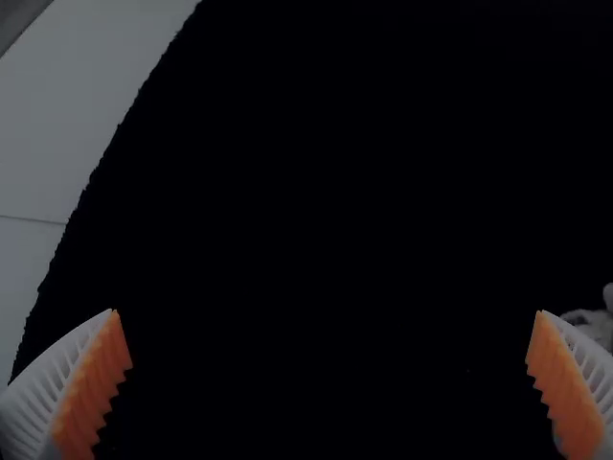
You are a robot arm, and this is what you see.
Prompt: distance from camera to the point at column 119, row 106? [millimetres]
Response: 329 mm.

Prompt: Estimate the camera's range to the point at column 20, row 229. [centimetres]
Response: 26.7 cm.

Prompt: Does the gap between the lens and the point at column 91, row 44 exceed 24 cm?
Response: Yes.

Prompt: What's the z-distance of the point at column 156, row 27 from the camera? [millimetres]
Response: 393 mm.

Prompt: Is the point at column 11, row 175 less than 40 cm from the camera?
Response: Yes.

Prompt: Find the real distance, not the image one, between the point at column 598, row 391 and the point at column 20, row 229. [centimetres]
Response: 30.4 cm.

